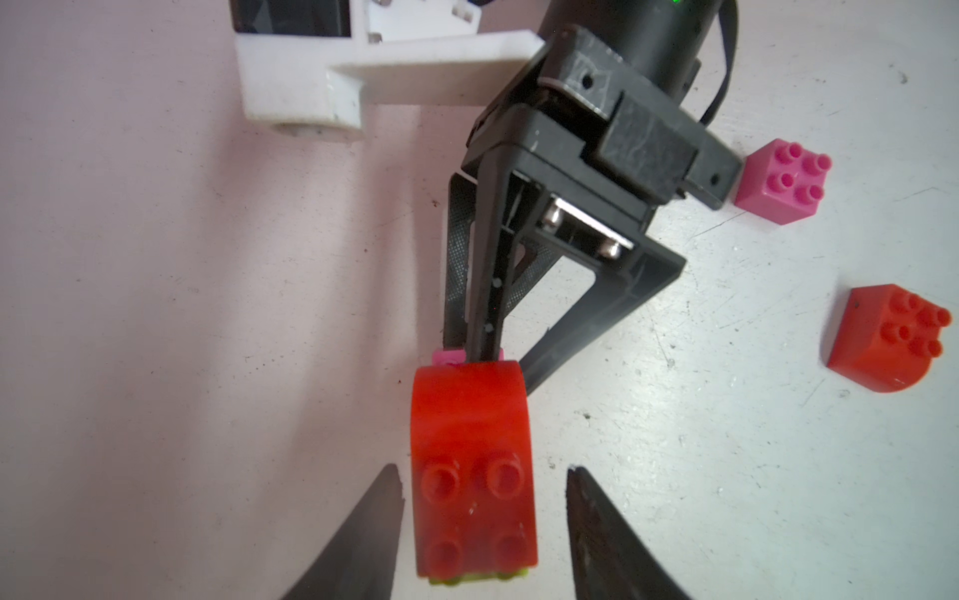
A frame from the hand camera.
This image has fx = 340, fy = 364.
Q1. How far across, left or right, is the red rounded lego brick at column 867, row 357 from the jaws? Use centimeters. Answer in a sentence.
A1. The left/right gap between the gripper fingers and the red rounded lego brick at column 867, row 357 measures 20.4 centimeters right.

Q2. Along the gripper's forward direction, how far do the fingertips have left to the red rounded lego brick at column 867, row 357? Use centimeters. Answer in a sentence.
A2. Measured along the approach axis, the fingertips are short of the red rounded lego brick at column 867, row 357 by 8.1 centimeters.

